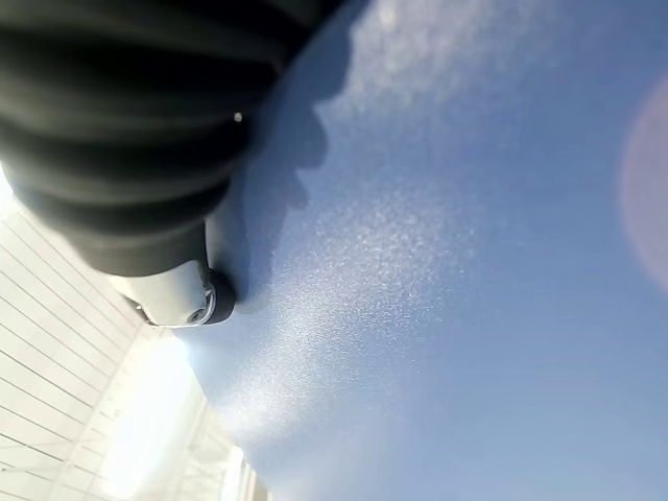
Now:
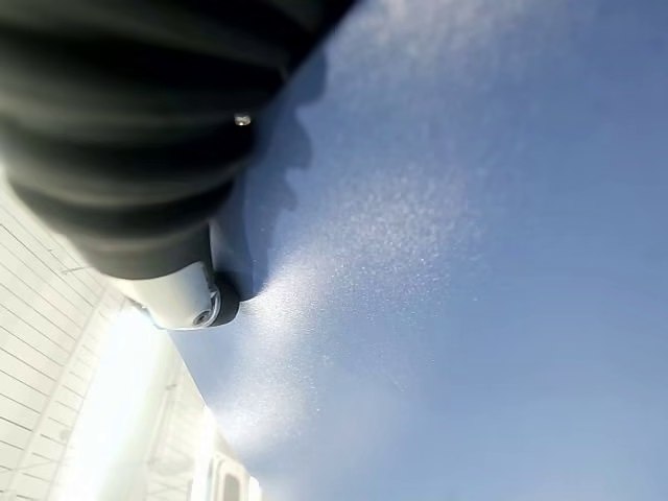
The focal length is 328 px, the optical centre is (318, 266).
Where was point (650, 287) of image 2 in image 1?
out of view
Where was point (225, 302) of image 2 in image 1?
on the gripper
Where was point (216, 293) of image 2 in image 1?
on the gripper
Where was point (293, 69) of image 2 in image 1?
on the gripper
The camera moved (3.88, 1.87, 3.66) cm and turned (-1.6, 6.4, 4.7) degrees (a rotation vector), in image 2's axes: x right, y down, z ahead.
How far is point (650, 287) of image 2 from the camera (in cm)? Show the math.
Match in image 1: out of view, so can't triangulate
Depth by eye ≈ 6.3 cm
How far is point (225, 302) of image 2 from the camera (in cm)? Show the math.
Match in image 1: it moves with the camera, so can't triangulate
Depth by eye ≈ 10.5 cm
